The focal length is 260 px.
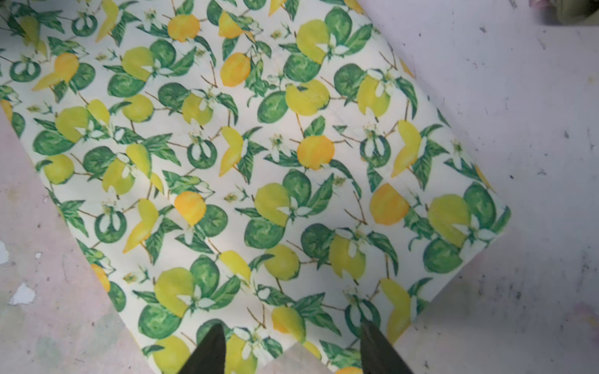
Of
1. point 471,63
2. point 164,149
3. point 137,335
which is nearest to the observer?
point 137,335

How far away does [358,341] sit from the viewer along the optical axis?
0.479 feet

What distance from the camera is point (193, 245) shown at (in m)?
0.158

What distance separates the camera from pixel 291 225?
16.1 cm

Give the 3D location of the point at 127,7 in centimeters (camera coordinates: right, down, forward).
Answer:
(-13.0, -12.6, 19.0)

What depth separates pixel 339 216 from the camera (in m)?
0.161

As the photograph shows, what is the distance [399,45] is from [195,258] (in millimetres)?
201

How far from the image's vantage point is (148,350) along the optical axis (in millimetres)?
144

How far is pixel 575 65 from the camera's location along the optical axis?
0.638 feet

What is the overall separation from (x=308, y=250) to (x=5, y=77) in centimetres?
24.6

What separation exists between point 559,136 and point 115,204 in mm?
303

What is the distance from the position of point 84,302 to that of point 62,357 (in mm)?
33

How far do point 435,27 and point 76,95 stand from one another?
0.268 metres

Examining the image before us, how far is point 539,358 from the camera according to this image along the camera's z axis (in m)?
0.160

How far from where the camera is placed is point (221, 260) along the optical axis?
0.157 m

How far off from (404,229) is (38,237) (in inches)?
9.64

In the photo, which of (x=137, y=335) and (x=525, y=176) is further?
(x=525, y=176)

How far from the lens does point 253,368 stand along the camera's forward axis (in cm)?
14.8

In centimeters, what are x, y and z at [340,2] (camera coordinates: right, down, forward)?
(2.8, -12.0, 18.1)

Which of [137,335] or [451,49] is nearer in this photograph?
[137,335]

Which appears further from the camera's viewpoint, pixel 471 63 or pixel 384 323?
pixel 471 63

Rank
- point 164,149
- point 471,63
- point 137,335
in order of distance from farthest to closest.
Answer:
point 471,63 > point 164,149 > point 137,335

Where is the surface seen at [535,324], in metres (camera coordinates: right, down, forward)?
(0.144, 0.079, 0.163)
